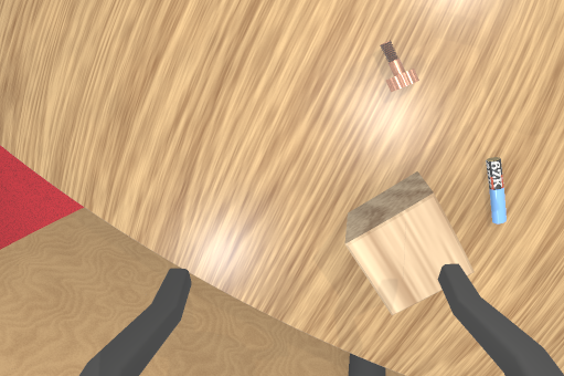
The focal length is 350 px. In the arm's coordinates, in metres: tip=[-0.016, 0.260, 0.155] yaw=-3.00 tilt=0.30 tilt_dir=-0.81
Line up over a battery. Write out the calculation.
Battery: at (497, 189)
Going straight down, the gripper lands at: (335, 197)
Error right in the image ~ 0.108 m
Error up in the image ~ 0.014 m
Image right, in the arm's axes = (cos(yaw), sin(yaw)) = (cos(-3.00), sin(-3.00)) = (-0.990, -0.141)
Image up, in the arm's axes = (-sin(yaw), cos(yaw)) = (0.141, -0.990)
Move = error right * image right + error up * image up = 0.108 * (-0.990, -0.141) + 0.014 * (0.141, -0.990) = (-0.105, -0.029) m
New position = tip + move = (-0.016, 0.260) + (-0.105, -0.029) = (-0.121, 0.231) m
Distance to move = sqrt((-0.105)**2 + (-0.029)**2) = 0.109 m
Lined up before moving (within 0.02 m)? 0.109 >= 0.02, so no
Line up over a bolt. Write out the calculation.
Bolt: at (397, 69)
Going straight down, the gripper lands at: (335, 197)
Error right in the image ~ 0.036 m
Error up in the image ~ 0.085 m
Image right, in the arm's axes = (cos(yaw), sin(yaw)) = (cos(-3.00), sin(-3.00)) = (-0.990, -0.141)
Image up, in the arm's axes = (-sin(yaw), cos(yaw)) = (0.141, -0.990)
Move = error right * image right + error up * image up = 0.036 * (-0.990, -0.141) + 0.085 * (0.141, -0.990) = (-0.024, -0.089) m
New position = tip + move = (-0.016, 0.260) + (-0.024, -0.089) = (-0.040, 0.171) m
Distance to move = sqrt((-0.024)**2 + (-0.089)**2) = 0.092 m
Lined up before moving (within 0.02 m)? 0.092 >= 0.02, so no
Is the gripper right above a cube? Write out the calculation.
Cube: at (404, 242)
Going straight down, the gripper lands at: (335, 197)
Error right in the image ~ 0.040 m
Error up in the image ~ -0.007 m
Image right, in the arm's axes = (cos(yaw), sin(yaw)) = (cos(-3.00), sin(-3.00)) = (-0.990, -0.141)
Image up, in the arm's axes = (-sin(yaw), cos(yaw)) = (0.141, -0.990)
Move = error right * image right + error up * image up = 0.040 * (-0.990, -0.141) + (-0.007) * (0.141, -0.990) = (-0.041, 0.001) m
New position = tip + move = (-0.016, 0.260) + (-0.041, 0.001) = (-0.057, 0.261) m
Distance to move = sqrt((-0.041)**2 + 0.001**2) = 0.041 m
Lined up (within 0.02 m)? 0.041 >= 0.02, so no
